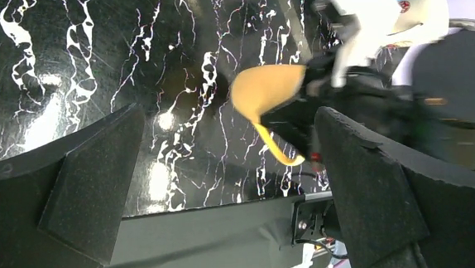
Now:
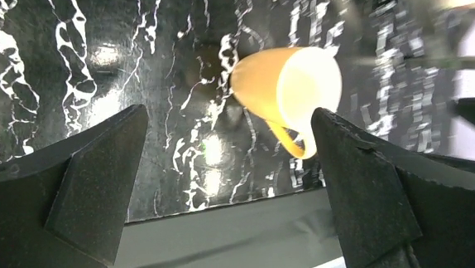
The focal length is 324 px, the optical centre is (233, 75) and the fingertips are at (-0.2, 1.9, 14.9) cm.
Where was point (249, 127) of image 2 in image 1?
[223, 135]
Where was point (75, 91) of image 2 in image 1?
[78, 88]
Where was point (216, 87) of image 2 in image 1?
[197, 96]
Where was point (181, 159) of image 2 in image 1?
[164, 160]
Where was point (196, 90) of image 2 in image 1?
[181, 97]
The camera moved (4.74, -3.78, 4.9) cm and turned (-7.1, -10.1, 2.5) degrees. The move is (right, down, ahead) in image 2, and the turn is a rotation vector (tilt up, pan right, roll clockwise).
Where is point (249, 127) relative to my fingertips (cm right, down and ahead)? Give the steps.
Match in image 1: (223, 135)
Lens distortion: small
Without the rotation = (223, 135) rotated by (7.1, 10.1, -2.5) degrees = (282, 94)
Parallax in x = 282 - 249 = 33 px
Pixels from centre = 282 - 233 = 49 px
Depth = (focal length × move right - pixels from centre × move ahead) / parallax = (324 × 4.74 - 49 × 4.9) / 33 = (1535.76 - 240.1) / 33 = 1295.66 / 33 = 39.3 cm
Right of the camera = (x - centre x) × depth / focal length = (249 - 233) × 39.3 / 324 = 1.9 cm
Down from the camera = (y - centre y) × depth / focal length = (127 - 75) × 39.3 / 324 = 6.3 cm
From the fingertips = (right, down, depth) - fingertips = (1.9, 6.3, 39.3) - (-0.2, 1.9, 14.9) = (2.1, 4.4, 24.4) cm
Between the fingers? no
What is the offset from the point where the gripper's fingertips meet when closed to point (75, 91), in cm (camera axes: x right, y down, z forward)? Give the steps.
Match in image 1: (78, 88)
Lens distortion: small
Without the rotation = (78, 88) rotated by (7.1, 10.1, -2.5) degrees = (143, 53)
Parallax in x = 143 - 75 = 68 px
Pixels from centre = 143 - 233 = -90 px
Depth = (focal length × move right - pixels from centre × move ahead) / parallax = (324 × 4.74 - (-90) × 4.9) / 68 = (1535.76 - (-441)) / 68 = 1976.76 / 68 = 29.1 cm
Right of the camera = (x - centre x) × depth / focal length = (75 - 233) × 29.1 / 324 = -14.2 cm
Down from the camera = (y - centre y) × depth / focal length = (91 - 75) × 29.1 / 324 = 1.4 cm
From the fingertips = (right, down, depth) - fingertips = (-14.2, 1.4, 29.1) - (-0.2, 1.9, 14.9) = (-14.0, -0.5, 14.2) cm
Between the fingers? no
